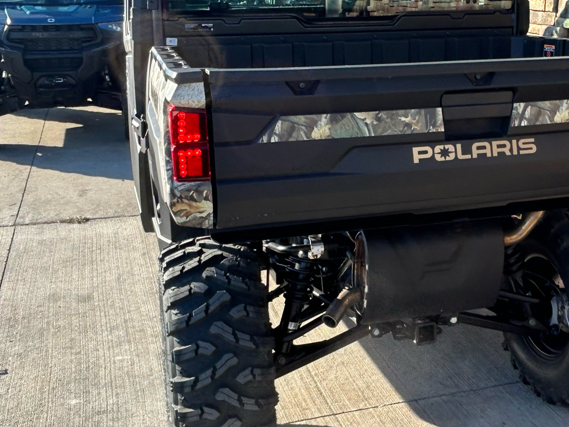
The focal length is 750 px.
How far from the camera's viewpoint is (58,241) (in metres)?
5.46

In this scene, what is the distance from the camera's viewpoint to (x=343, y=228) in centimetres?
260

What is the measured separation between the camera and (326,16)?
372 cm

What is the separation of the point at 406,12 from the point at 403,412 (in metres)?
1.96

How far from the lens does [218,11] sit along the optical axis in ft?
11.8

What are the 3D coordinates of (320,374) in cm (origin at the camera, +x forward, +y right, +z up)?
(374, 18, -79)

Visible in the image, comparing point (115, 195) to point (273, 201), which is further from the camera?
point (115, 195)

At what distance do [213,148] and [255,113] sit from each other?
0.55 feet

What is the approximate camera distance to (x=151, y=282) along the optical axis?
480cm

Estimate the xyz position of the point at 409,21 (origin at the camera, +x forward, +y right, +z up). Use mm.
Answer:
(3778, 643, 992)

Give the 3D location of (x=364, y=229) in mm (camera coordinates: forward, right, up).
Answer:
(2698, 288, -58)

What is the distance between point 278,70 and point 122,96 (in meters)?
5.79

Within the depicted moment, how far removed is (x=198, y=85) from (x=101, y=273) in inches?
113

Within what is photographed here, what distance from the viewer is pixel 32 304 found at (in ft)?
14.9

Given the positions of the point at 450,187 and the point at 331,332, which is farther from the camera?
the point at 331,332

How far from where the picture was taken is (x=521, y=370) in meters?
3.54

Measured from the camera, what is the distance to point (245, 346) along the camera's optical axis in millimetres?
2772

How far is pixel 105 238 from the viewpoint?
18.0 feet

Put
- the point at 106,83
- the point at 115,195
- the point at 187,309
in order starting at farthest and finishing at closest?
the point at 106,83
the point at 115,195
the point at 187,309

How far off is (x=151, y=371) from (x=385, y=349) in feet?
3.86

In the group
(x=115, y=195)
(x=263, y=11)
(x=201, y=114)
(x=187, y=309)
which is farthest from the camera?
(x=115, y=195)

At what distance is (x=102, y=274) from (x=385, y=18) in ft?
8.02

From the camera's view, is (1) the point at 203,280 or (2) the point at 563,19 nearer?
(1) the point at 203,280
